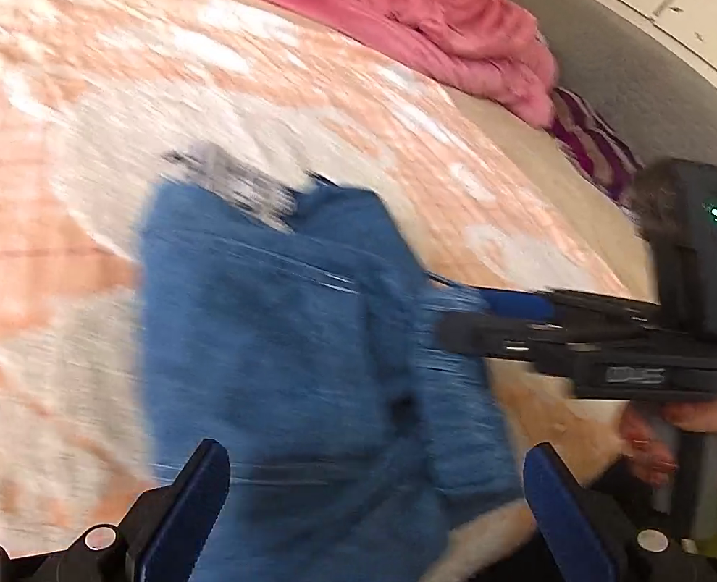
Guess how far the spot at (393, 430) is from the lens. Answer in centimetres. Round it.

16 centimetres

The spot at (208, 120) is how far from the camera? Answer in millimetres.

320 millimetres

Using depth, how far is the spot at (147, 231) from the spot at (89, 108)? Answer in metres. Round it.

0.17 metres

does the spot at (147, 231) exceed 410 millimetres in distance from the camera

no

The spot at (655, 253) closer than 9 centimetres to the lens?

no

